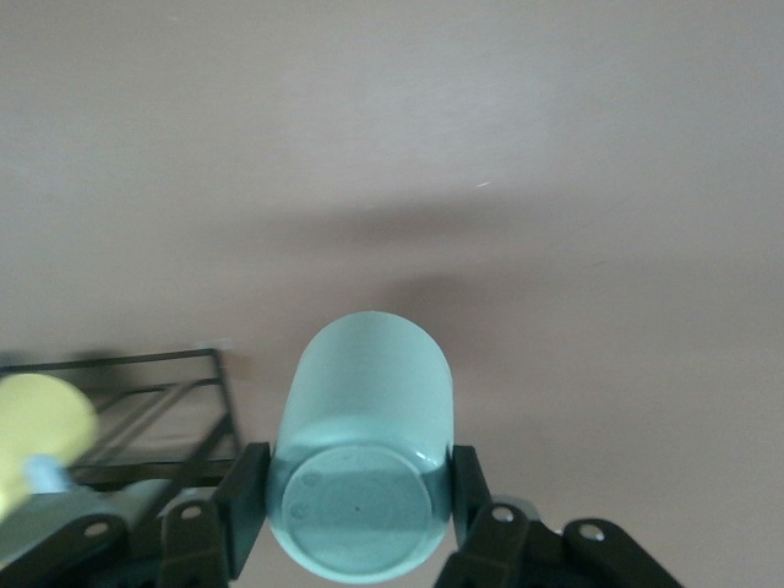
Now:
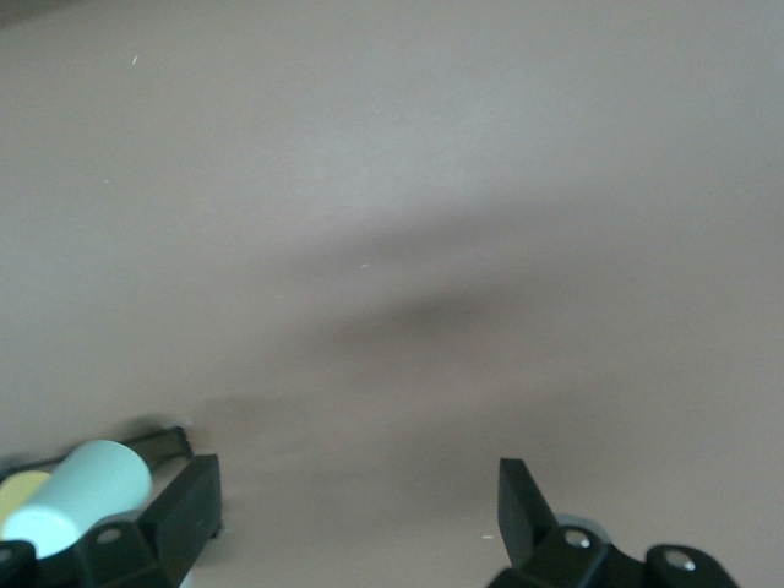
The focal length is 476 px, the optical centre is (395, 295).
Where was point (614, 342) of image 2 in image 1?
[766, 329]
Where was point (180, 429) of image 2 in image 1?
[215, 353]
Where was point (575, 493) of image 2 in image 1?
[669, 499]
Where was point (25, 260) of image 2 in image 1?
[47, 105]
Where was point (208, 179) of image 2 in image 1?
[304, 33]
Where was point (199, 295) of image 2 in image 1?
[264, 187]
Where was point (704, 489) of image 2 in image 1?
out of view
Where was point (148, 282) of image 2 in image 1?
[203, 159]
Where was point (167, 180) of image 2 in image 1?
[249, 26]
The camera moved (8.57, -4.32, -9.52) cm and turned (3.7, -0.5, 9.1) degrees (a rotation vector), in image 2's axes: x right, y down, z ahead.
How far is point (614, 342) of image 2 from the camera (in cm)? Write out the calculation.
In image 1: (766, 329)
Lens distortion: small
With the camera's turn undone = (766, 329) rotated by (-3.7, 0.5, -9.1) degrees = (777, 300)
Shift in x = 777 - 614 = 163 px
Pixels from centre = 777 - 395 = 382 px
Depth = (focal length · move right - pixels from centre · move ahead) / shift = (476 · 8.57 - 382 · (-9.52)) / 163 = (4079.32 - (-3636.64)) / 163 = 7715.96 / 163 = 47.3 cm
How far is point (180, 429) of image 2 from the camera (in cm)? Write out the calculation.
In image 1: (215, 353)
Lens distortion: small
With the camera's turn undone = (215, 353) rotated by (-3.7, 0.5, -9.1) degrees = (232, 412)
Shift in x = 232 - 180 = 52 px
Pixels from centre = 232 - 395 = -163 px
Depth = (focal length · move right - pixels from centre · move ahead) / shift = (476 · 8.57 - (-163) · (-9.52)) / 52 = (4079.32 - 1551.76) / 52 = 2527.56 / 52 = 48.6 cm
